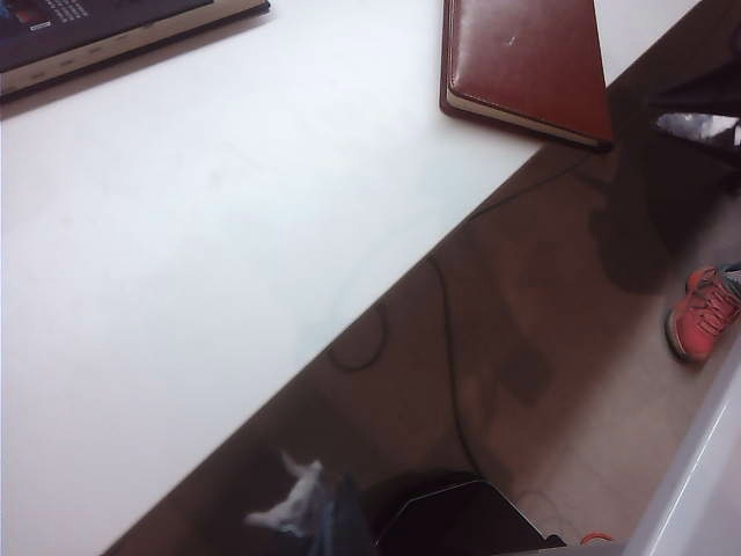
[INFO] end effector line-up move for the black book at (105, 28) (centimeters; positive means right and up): (-16.5, 5.7)
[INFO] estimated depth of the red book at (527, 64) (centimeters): 43.2
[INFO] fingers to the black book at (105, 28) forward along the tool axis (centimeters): 29.7
